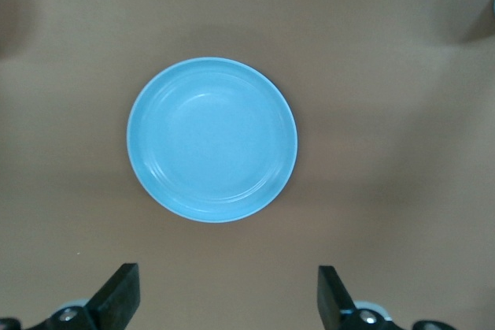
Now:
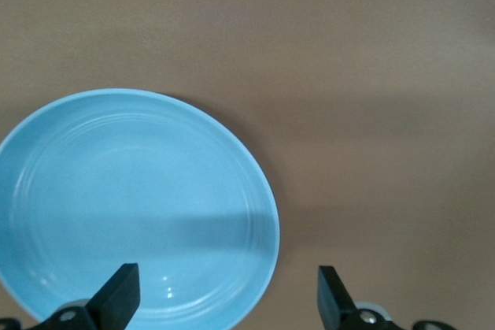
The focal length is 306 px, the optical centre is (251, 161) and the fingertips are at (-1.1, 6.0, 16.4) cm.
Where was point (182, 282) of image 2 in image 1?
[231, 182]
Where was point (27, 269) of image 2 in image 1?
[143, 162]
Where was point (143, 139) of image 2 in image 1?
[220, 89]
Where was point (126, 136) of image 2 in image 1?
[211, 86]
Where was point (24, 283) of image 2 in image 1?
[143, 171]
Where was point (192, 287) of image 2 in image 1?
[236, 185]
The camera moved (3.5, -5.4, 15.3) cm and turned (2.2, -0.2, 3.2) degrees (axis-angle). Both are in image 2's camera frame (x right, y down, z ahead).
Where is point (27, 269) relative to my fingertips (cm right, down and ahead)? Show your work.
In image 1: (143, 162)
Lens distortion: small
With the camera's turn undone = (143, 162) rotated by (-2.2, 0.2, -3.2) degrees = (145, 180)
Parallax in x = 145 - 27 = 118 px
Pixels from centre = 145 - 251 = -106 px
Depth = (focal length * move right - pixels from centre * move ahead) / parallax = (306 * 3.5 - (-106) * 15.3) / 118 = (1071 - (-1621.8)) / 118 = 2692.8 / 118 = 22.8 cm
Right of the camera ~ -16.9 cm
Down from the camera ~ 8.1 cm
Offset = (right, down, depth) - fingertips = (-16.9, 8.1, 22.8) - (-1.1, 6.0, 16.4) = (-15.8, 2.1, 6.4) cm
Between the fingers? no
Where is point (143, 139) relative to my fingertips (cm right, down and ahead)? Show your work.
In image 1: (220, 89)
Lens distortion: small
With the camera's turn undone = (220, 89) rotated by (-2.2, 0.2, -3.2) degrees = (218, 103)
Parallax in x = 218 - 143 = 75 px
Pixels from centre = 218 - 251 = -33 px
Depth = (focal length * move right - pixels from centre * move ahead) / parallax = (306 * 3.5 - (-33) * 15.3) / 75 = (1071 - (-504.9)) / 75 = 1575.9 / 75 = 21.0 cm
Right of the camera = (x - centre x) * depth / focal length = (143 - 251) * 21.0 / 306 = -7.4 cm
Down from the camera = (y - centre y) * depth / focal length = (139 - 161) * 21.0 / 306 = -1.5 cm
Offset = (right, down, depth) - fingertips = (-7.4, -1.5, 21.0) - (-1.1, 6.0, 16.4) = (-6.3, -7.5, 4.6) cm
Between the fingers? no
